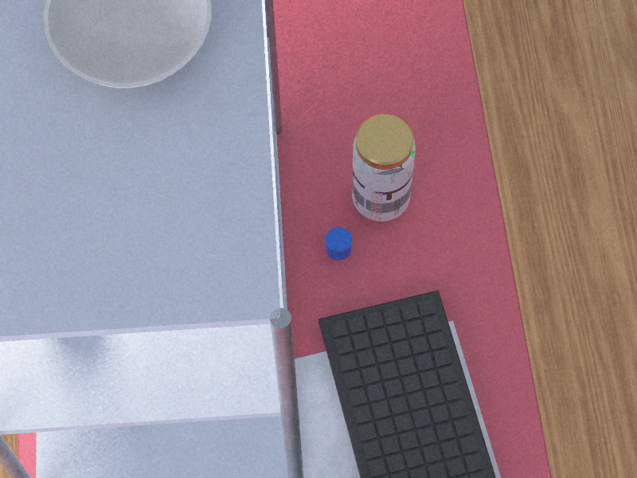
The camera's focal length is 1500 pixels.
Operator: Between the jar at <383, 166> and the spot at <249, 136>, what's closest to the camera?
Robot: spot at <249, 136>
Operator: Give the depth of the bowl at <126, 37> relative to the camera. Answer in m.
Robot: 1.02
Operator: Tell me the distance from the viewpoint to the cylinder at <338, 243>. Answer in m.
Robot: 1.59
